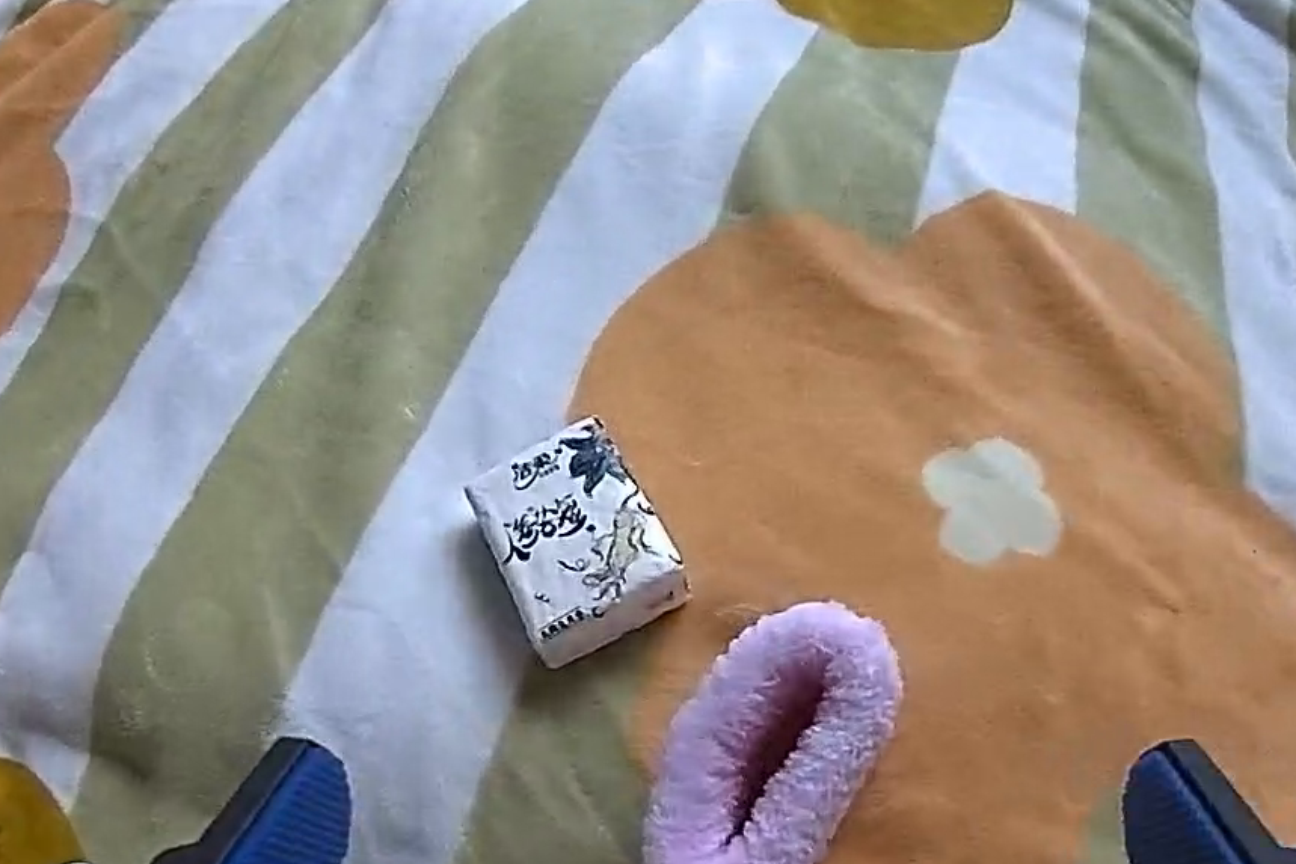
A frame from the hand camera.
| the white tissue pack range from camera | 10 inches |
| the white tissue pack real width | 2 inches |
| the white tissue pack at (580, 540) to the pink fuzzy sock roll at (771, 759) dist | 3 inches |
